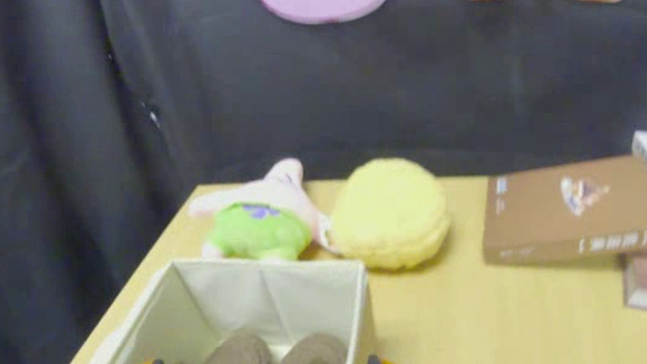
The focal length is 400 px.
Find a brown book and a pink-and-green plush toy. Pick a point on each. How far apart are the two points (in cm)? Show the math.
Brown book: pixel (572, 211), depth: about 41.4 cm
Pink-and-green plush toy: pixel (268, 220), depth: about 53.0 cm
Difference across the image: about 39.5 cm
Depth difference = 53.0 - 41.4 = 11.6 cm
Straight-line distance = sqrt(difference across the image^2 + depth difference^2) = sqrt(39.5^2 + 11.6^2) = 41.2 cm
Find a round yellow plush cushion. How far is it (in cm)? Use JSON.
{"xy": [392, 214], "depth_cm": 47.5}
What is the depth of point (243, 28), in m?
0.73
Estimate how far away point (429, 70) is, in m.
0.66
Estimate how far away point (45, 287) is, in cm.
75.4
